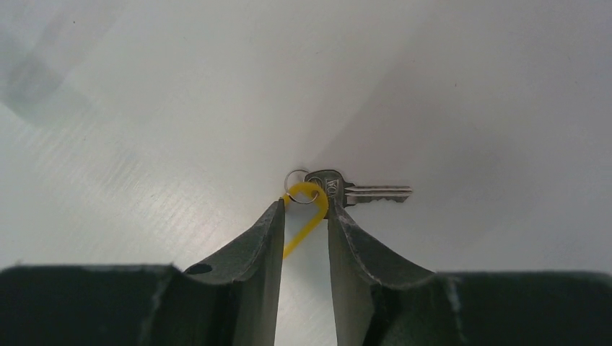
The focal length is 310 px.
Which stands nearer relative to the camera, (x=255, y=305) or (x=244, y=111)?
(x=255, y=305)

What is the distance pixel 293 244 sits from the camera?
0.524 ft

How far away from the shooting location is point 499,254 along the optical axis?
15.6cm

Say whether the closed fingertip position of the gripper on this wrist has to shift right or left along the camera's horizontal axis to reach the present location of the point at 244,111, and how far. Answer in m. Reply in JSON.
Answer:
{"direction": "left", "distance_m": 0.031}

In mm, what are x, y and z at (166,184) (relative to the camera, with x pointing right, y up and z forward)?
(-74, -6, 161)

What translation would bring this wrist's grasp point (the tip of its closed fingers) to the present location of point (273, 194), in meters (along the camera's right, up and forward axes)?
(-0.016, 0.006, 0.009)

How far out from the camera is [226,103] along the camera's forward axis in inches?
6.15

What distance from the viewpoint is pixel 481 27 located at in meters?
0.15

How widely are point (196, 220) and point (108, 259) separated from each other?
0.05 m

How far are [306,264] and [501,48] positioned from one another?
14.3 centimetres

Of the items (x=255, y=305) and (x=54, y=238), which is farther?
(x=54, y=238)

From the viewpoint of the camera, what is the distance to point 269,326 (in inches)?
3.57

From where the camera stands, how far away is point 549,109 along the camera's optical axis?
0.489 ft

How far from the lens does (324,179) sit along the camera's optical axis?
0.15m

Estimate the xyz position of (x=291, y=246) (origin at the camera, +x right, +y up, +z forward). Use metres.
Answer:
(-0.009, -0.038, 0.160)

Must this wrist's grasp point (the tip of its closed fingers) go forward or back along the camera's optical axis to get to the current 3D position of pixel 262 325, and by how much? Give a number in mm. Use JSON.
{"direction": "back", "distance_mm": 73}

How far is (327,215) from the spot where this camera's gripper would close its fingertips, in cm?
1.4

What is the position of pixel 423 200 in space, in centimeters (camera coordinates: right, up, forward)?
(5.7, -1.3, 15.5)

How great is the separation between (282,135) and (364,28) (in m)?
0.07

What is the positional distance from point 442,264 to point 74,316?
159 millimetres

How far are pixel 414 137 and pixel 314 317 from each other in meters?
0.11

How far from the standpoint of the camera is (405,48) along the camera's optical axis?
0.15 m

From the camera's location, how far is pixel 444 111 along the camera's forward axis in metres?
0.15

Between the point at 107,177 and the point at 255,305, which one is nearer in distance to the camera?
the point at 255,305

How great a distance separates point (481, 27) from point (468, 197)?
82 millimetres
